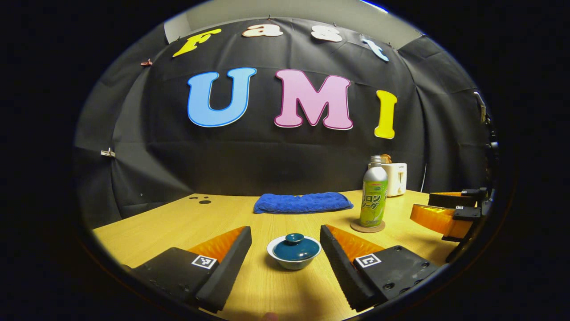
From the lens, the point at column 256, row 200 is about 60.3 cm away.
The estimated distance from the point at column 359, row 143 to the point at column 357, row 185 is 24.8 cm.
For the point at column 359, row 143 versus the point at column 315, row 212, the deeper object is the point at column 359, row 143.
The point at column 196, row 175 and the point at column 193, row 163 are 7.0 cm apart.
The direct distance between the point at column 332, row 176 and the point at column 256, row 200 works out to 37.5 cm.
The camera depth at the point at column 193, row 163 is 58.5 cm.
Measured from the camera, the point at column 332, row 176 is 65.1 cm away.
